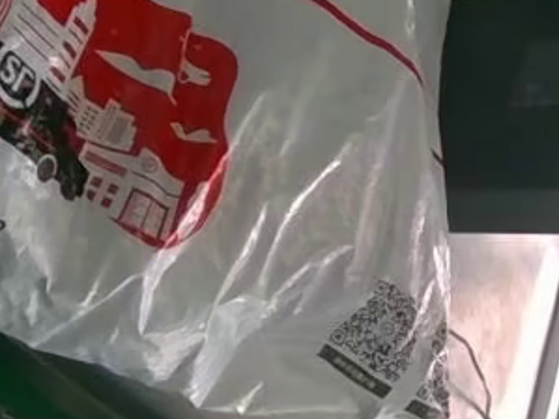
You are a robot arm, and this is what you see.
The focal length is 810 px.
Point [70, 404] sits 37 cm from the camera.
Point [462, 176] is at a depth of 41 cm.
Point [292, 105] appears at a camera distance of 29 cm.
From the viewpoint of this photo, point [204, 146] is 27 cm away.
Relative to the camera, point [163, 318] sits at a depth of 26 cm.
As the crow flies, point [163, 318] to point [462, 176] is 20 cm.
